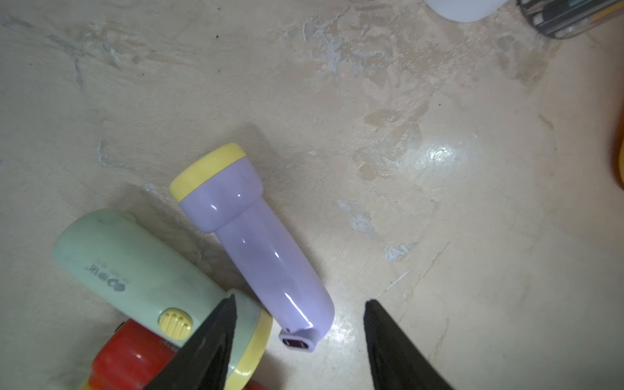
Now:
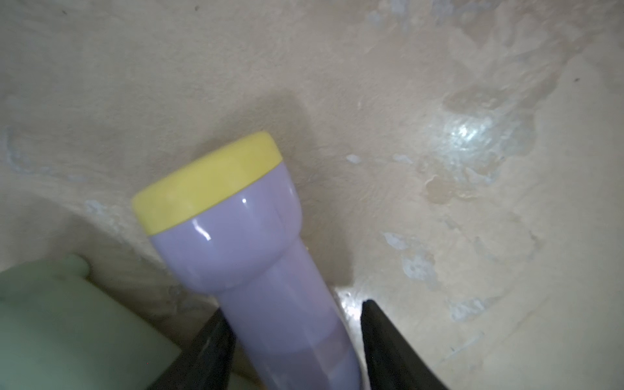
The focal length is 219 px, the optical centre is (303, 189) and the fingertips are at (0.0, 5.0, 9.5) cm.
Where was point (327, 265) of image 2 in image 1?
[301, 222]
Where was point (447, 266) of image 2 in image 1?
[379, 221]
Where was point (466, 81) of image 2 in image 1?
[376, 106]
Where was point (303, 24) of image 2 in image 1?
[279, 78]
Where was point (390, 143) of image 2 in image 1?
[335, 143]
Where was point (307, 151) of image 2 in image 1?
[285, 149]
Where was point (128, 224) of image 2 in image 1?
[171, 198]
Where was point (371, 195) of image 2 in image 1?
[326, 175]
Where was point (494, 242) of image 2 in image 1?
[407, 204]
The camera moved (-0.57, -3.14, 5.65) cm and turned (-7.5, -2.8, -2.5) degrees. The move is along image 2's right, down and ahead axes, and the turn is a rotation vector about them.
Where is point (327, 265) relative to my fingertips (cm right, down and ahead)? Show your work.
Same point in image 1: (301, 222)
Lens distortion: small
With the camera's turn undone = (301, 222) rotated by (7.5, 2.8, 2.5) degrees = (311, 193)
Parallax in y = 193 - 265 = -72 px
Pixels from centre = 193 - 189 = 4 px
Depth = (focal length × move down - pixels from centre × move ahead) / parallax = (219 × (-3.14) - 4 × 5.65) / (-72) = (-687.66 - 22.6) / (-72) = -710.26 / (-72) = 9.9 cm
Right of the camera ≈ 1.1 cm
Down from the camera ≈ 3.2 cm
From the fingertips = (right, down, depth) - fingertips = (1.1, 3.2, 9.9) - (0.0, 5.0, 9.5) = (1.1, -1.8, 0.4) cm
Between the fingers? maybe
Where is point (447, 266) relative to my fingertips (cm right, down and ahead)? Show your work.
Same point in image 1: (379, 221)
Lens distortion: small
With the camera's turn undone = (379, 221) rotated by (7.5, 2.8, 2.5) degrees = (389, 196)
Parallax in y = 196 - 266 = -70 px
Pixels from centre = 196 - 189 = 7 px
Depth = (focal length × move down - pixels from centre × move ahead) / parallax = (219 × (-3.14) - 7 × 5.65) / (-70) = (-687.66 - 39.55) / (-70) = -727.21 / (-70) = 10.4 cm
Right of the camera ≈ 6.9 cm
Down from the camera ≈ 3.4 cm
From the fingertips = (right, down, depth) - fingertips = (6.9, 3.4, 10.4) - (0.0, 5.0, 9.5) = (6.9, -1.6, 0.9) cm
Between the fingers? no
